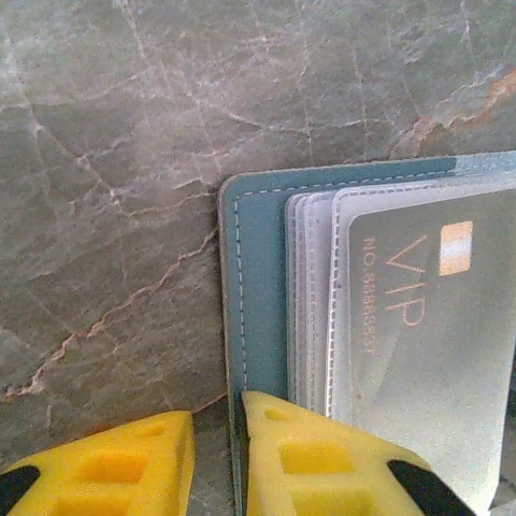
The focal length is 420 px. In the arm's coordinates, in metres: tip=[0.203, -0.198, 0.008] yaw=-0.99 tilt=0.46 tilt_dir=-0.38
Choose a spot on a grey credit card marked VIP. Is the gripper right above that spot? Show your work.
Grey credit card marked VIP: at (438, 323)
Going straight down, the gripper lands at: (210, 412)
Error right in the picture ≈ 0.053 m
Error up in the picture ≈ 0.017 m
Picture right, in the arm's axes = (cos(yaw), sin(yaw)) = (cos(-0.99), sin(-0.99)) = (0.549, -0.836)
Picture up, in the arm's axes = (-sin(yaw), cos(yaw)) = (0.836, 0.549)
Move = error right × picture right + error up × picture up = 0.053 × (0.549, -0.836) + 0.017 × (0.836, 0.549) = (0.043, -0.035) m
New position = tip + move = (0.203, -0.198) + (0.043, -0.035) = (0.246, -0.233) m
Distance to move = √(0.043² + (-0.035)²) = 0.055 m
Lined up (within 0.02 m)? 0.055 ≥ 0.02, so no
